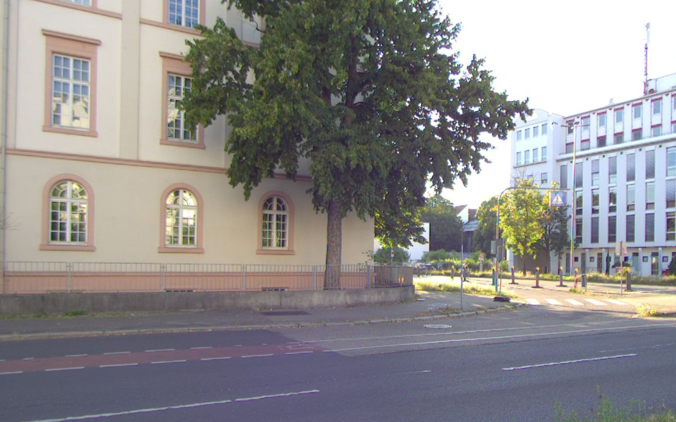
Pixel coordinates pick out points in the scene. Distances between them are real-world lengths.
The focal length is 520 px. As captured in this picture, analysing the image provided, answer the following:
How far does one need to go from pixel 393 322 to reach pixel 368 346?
15.9ft

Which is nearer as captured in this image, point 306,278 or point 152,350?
point 152,350

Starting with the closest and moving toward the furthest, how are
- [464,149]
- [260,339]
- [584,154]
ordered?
[260,339] → [464,149] → [584,154]

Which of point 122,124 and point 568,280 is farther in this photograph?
point 568,280

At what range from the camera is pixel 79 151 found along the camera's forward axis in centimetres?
1881

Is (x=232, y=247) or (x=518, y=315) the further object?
(x=232, y=247)

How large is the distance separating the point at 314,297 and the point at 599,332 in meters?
9.15

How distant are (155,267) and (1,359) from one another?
36.3 feet

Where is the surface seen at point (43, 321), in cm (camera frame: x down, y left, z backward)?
(251, 683, -1283)

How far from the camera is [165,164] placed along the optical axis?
19.9 m

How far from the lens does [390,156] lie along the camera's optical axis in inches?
717

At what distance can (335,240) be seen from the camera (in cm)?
1916

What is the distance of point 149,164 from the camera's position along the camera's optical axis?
19.7 metres

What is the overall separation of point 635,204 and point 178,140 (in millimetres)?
57511

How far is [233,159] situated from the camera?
18381 millimetres

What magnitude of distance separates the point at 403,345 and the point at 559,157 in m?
67.8

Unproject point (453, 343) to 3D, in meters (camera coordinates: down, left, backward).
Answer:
(2.45, -2.23, -9.71)

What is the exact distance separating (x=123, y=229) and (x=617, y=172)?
60.5 m

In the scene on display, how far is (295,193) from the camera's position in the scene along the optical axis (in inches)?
858

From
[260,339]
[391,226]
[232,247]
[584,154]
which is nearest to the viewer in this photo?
[260,339]

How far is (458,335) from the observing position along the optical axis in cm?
1064

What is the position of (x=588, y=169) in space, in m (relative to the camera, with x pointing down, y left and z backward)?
(-5.28, -32.68, -65.92)

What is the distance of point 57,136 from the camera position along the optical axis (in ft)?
61.4
